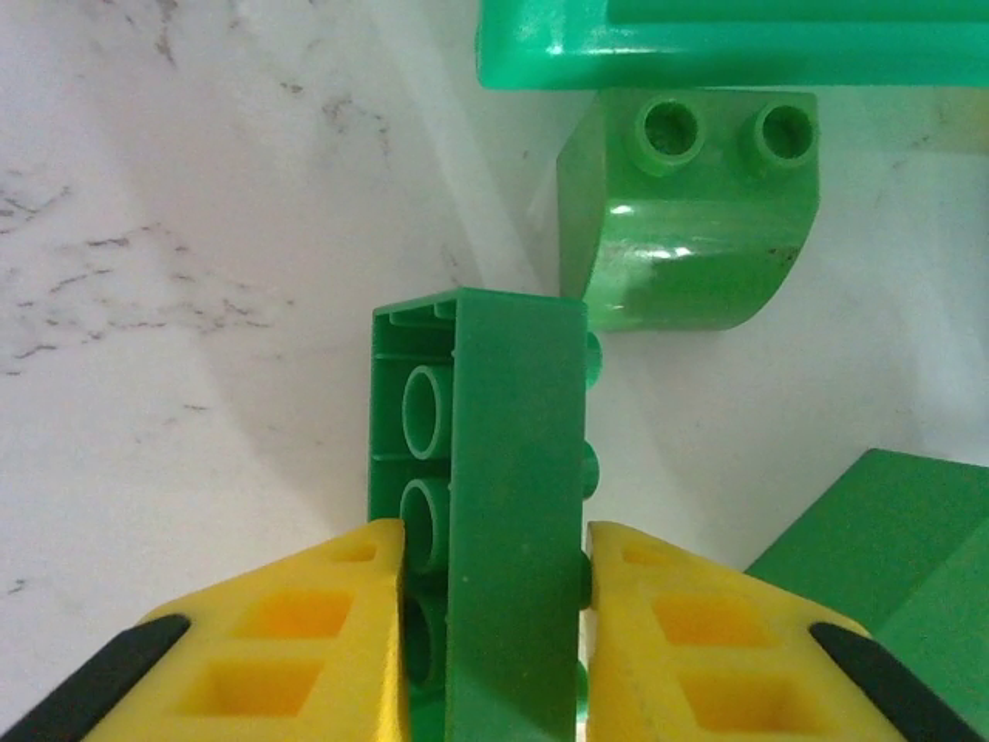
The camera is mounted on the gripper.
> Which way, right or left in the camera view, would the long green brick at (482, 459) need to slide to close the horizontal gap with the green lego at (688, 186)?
right
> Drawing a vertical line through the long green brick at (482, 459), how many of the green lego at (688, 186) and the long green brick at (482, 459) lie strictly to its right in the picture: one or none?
one
